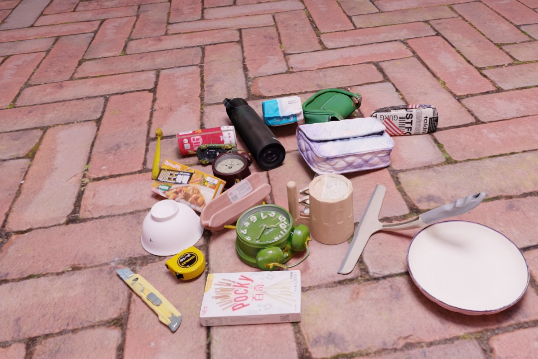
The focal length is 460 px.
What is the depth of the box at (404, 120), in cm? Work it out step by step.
Opposite edges: (370, 116), (437, 111)
True size across the line of sight ≈ 16.0 cm
Apparent size = √((437 - 370)² + (116 - 111)²) = 67 px
Depth = focal length × true size / apparent size = 460 × 16.0 / 67 = 109.9 cm
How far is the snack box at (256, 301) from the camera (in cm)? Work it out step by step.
Opposite edges: (202, 300), (301, 296)
True size across the line of sight ≈ 15.9 cm
Apparent size = √((301 - 202)² + (300 - 296)²) = 99 px
Depth = focal length × true size / apparent size = 460 × 15.9 / 99 = 73.9 cm
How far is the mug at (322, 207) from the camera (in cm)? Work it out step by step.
Opposite edges: (327, 173), (327, 245)
True size across the line of sight ≈ 13.0 cm
Apparent size = 245 - 173 = 72 px
Depth = focal length × true size / apparent size = 460 × 13.0 / 72 = 83.1 cm
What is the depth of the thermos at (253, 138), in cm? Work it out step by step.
Opposite edges: (233, 98), (278, 167)
True size across the line of sight ≈ 19.2 cm
Apparent size = √((278 - 233)² + (167 - 98)²) = 82 px
Depth = focal length × true size / apparent size = 460 × 19.2 / 82 = 107.7 cm
